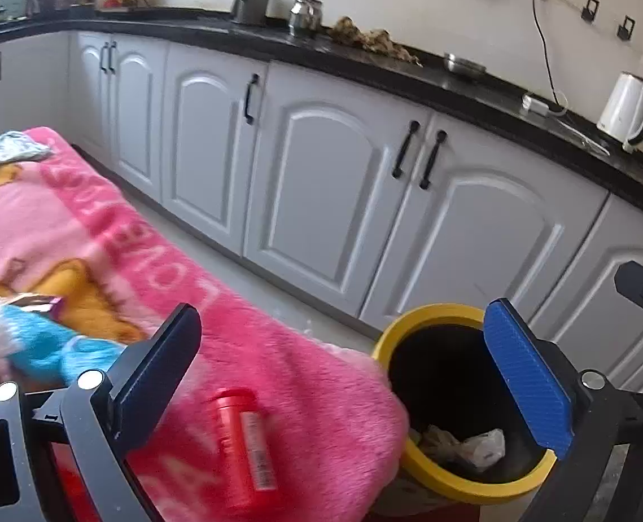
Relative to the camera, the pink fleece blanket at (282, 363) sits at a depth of 274 mm.
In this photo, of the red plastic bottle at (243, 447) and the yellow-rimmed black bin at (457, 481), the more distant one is the yellow-rimmed black bin.
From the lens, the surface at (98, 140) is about 1248 mm away.
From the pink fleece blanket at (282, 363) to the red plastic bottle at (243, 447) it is 89 mm.
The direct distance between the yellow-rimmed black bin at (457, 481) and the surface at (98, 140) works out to 1656 mm.
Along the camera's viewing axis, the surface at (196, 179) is 1017 mm out.
